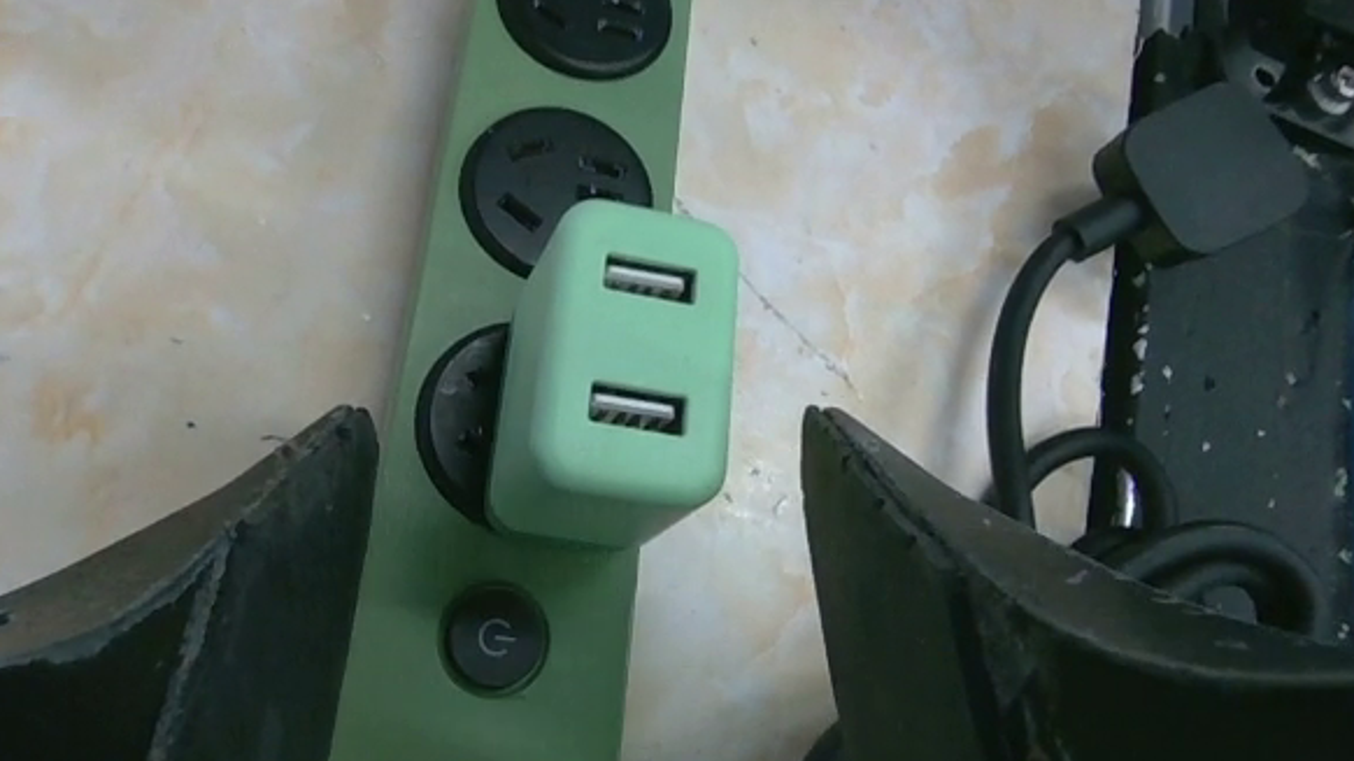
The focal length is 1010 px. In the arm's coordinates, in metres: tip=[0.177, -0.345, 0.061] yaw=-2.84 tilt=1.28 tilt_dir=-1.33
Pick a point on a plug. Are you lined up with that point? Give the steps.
Plug: at (615, 375)
Spot straight below the gripper: (586, 432)
Gap right in the picture ≈ -0.001 m
Gap up in the picture ≈ 0.000 m
Picture right, in the arm's axes = (cos(yaw), sin(yaw)) = (cos(-2.84), sin(-2.84)) = (-0.955, -0.297)
Picture up, in the arm's axes = (-sin(yaw), cos(yaw)) = (0.297, -0.955)
Move = gap right · picture right + gap up · picture up = -0.001 · (-0.955, -0.297) + 0.000 · (0.297, -0.955) = (0.001, 0.000) m
Target = tip + move = (0.177, -0.345) + (0.001, 0.000) = (0.178, -0.345) m
Length of the move = √(0.001² + 0.000²) = 0.001 m
Lined up (within 0.02 m)? 0.001 < 0.02, so yes
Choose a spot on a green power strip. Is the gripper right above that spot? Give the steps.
Green power strip: at (585, 87)
Spot straight below the gripper: (586, 432)
Gap right in the picture ≈ 0.004 m
Gap up in the picture ≈ 0.076 m
Picture right, in the arm's axes = (cos(yaw), sin(yaw)) = (cos(-2.84), sin(-2.84)) = (-0.955, -0.297)
Picture up, in the arm's axes = (-sin(yaw), cos(yaw)) = (0.297, -0.955)
Move = gap right · picture right + gap up · picture up = 0.004 · (-0.955, -0.297) + 0.076 · (0.297, -0.955) = (0.019, -0.074) m
Target = tip + move = (0.177, -0.345) + (0.019, -0.074) = (0.196, -0.419) m
Length of the move = √(0.019² + (-0.074)²) = 0.076 m
Lined up (within 0.02 m)? 0.076 ≥ 0.02, so no
